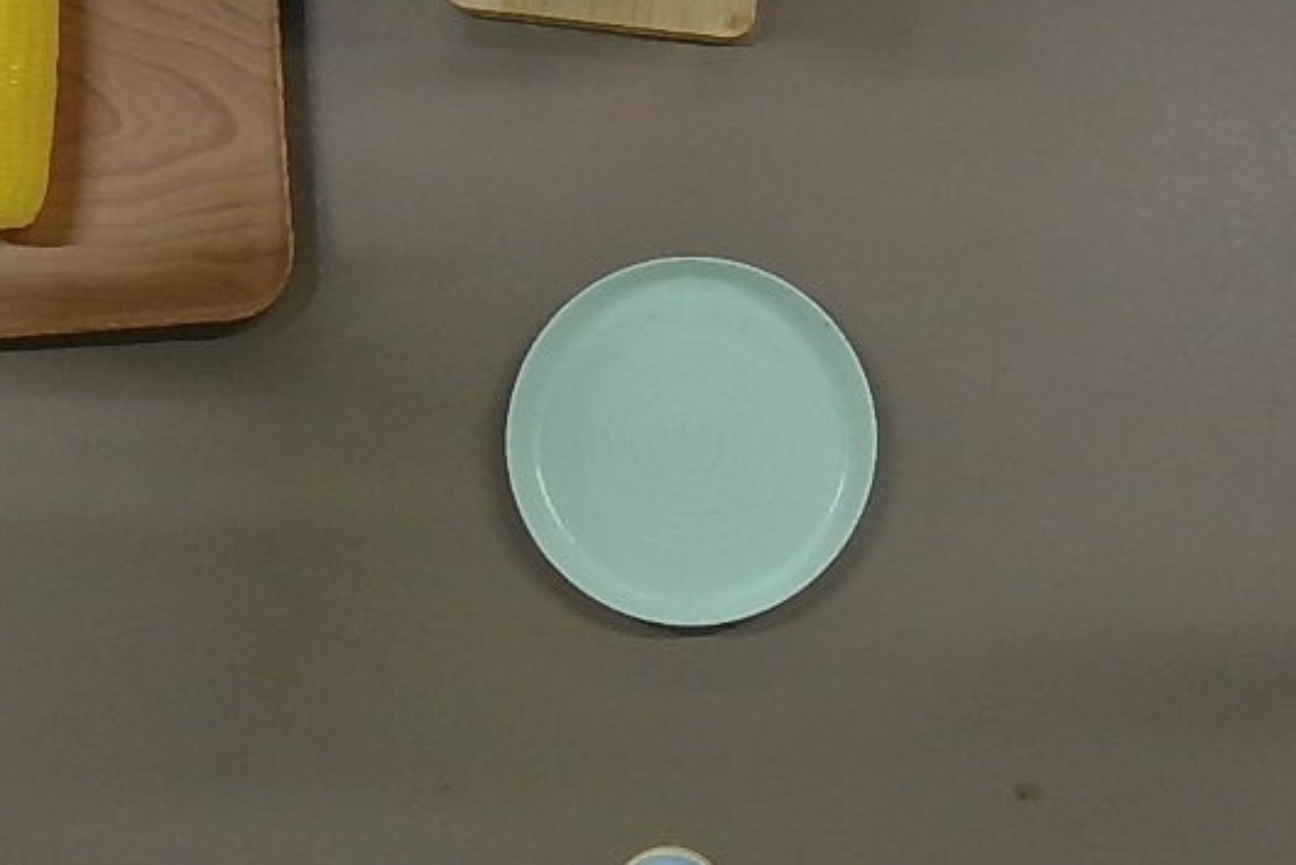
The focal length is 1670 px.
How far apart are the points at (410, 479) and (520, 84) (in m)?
0.213
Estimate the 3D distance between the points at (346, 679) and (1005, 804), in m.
0.337
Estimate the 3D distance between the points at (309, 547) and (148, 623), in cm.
8.9
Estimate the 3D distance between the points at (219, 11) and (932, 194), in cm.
38.0
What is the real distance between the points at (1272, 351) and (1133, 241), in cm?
9.1
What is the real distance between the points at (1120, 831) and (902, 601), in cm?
15.9
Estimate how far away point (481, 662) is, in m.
0.842
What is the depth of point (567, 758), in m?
0.838
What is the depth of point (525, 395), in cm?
84.5
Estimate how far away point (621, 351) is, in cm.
85.2
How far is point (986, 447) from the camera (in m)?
0.850
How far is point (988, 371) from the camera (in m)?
0.855
